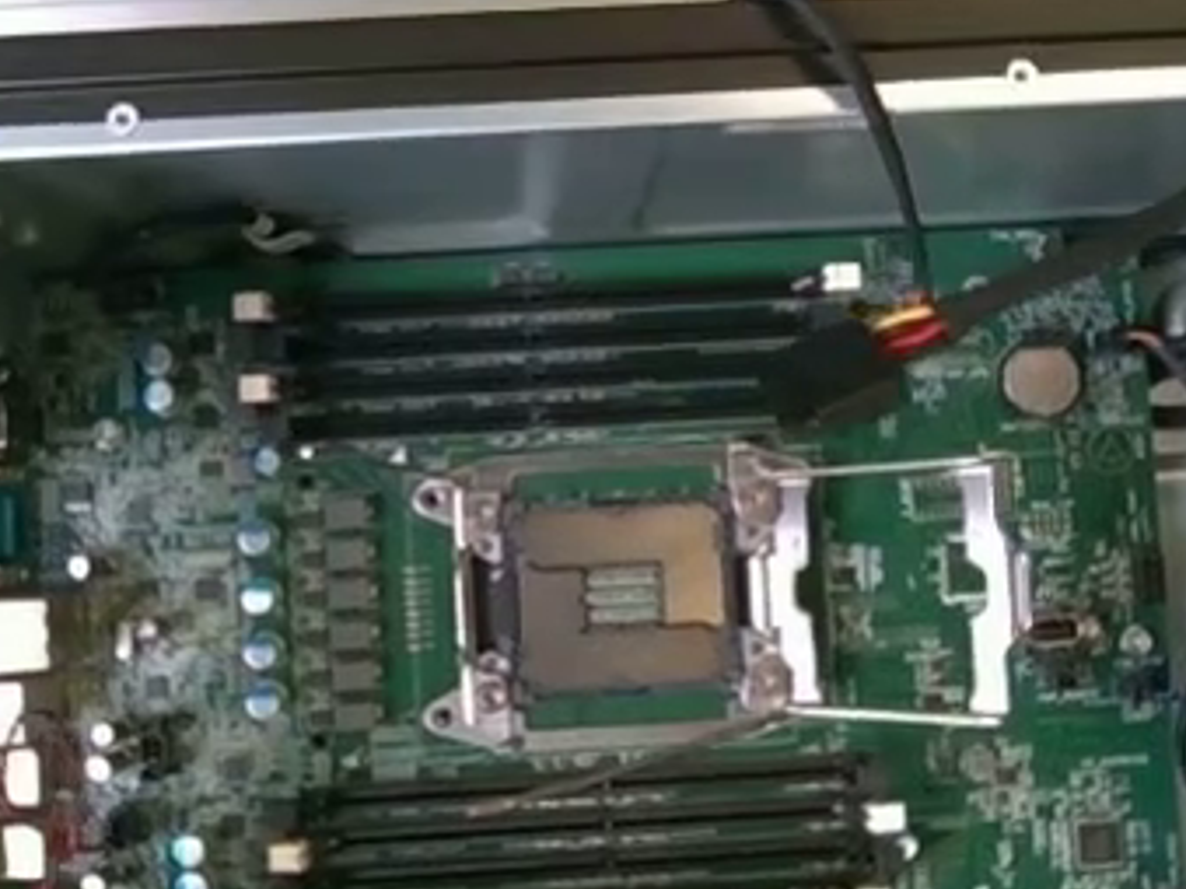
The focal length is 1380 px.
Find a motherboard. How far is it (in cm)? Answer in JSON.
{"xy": [481, 649], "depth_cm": 35.1}
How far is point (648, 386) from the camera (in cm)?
35.5
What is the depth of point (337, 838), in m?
0.341
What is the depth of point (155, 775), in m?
0.339
